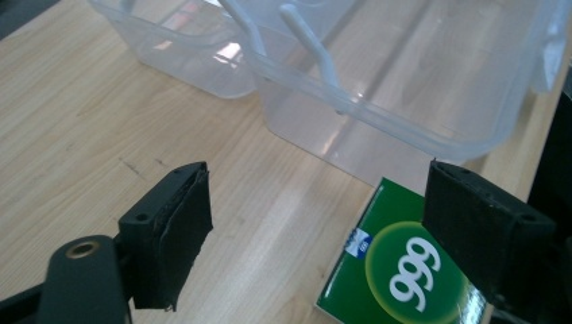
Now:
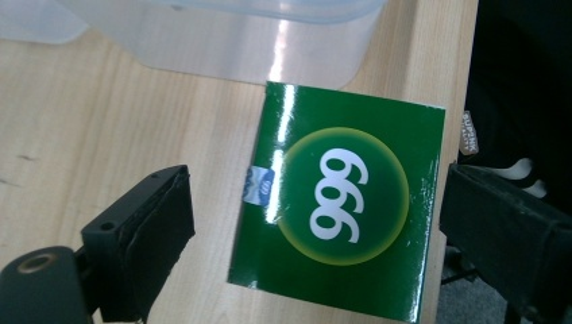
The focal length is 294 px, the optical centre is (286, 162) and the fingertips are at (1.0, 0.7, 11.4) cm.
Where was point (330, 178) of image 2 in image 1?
[412, 257]
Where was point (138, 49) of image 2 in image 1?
[271, 117]
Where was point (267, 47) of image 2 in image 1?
[368, 151]
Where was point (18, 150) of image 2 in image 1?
[157, 155]
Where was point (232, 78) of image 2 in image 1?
[332, 163]
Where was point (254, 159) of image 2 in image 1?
[360, 224]
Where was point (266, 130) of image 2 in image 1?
[374, 207]
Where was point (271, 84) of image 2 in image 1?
[383, 178]
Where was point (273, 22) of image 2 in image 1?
[381, 136]
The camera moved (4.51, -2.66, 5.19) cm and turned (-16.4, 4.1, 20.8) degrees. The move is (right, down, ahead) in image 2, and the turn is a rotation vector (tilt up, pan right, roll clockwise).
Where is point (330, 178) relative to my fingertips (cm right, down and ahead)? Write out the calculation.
Match in image 1: (412, 257)
Lens distortion: small
Corrected for the turn = (412, 257) rotated by (16.4, -4.1, -20.8) degrees = (394, 126)
Shift in x = 394 - 330 = 64 px
Pixels from centre = 394 - 286 = 108 px
Depth = (focal length · move right - pixels from centre · move ahead) / shift = (294 · 4.51 - 108 · 5.19) / 64 = (1325.94 - 560.52) / 64 = 765.42 / 64 = 12.0 cm
Right of the camera = (x - centre x) · depth / focal length = (330 - 286) · 12.0 / 294 = 1.8 cm
Down from the camera = (y - centre y) · depth / focal length = (178 - 162) · 12.0 / 294 = 0.7 cm
Offset = (right, down, depth) - fingertips = (1.8, 0.7, 12.0) - (1.0, 0.7, 11.4) = (0.8, 0.0, 0.6) cm
Between the fingers? maybe
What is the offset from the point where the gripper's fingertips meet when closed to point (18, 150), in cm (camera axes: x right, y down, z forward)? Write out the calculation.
Match in image 1: (157, 155)
Lens distortion: small
Corrected for the turn = (157, 155) rotated by (16.4, -4.1, -20.8) degrees = (118, 123)
Shift in x = 118 - 18 = 100 px
Pixels from centre = 118 - 286 = -168 px
Depth = (focal length · move right - pixels from centre · move ahead) / shift = (294 · 4.51 - (-168) · 5.19) / 100 = (1325.94 - (-871.92)) / 100 = 2197.86 / 100 = 22.0 cm
Right of the camera ≈ -20.3 cm
Down from the camera ≈ -0.9 cm
Offset = (right, down, depth) - fingertips = (-20.3, -0.9, 22.0) - (1.0, 0.7, 11.4) = (-21.3, -1.6, 10.6) cm
Between the fingers? no
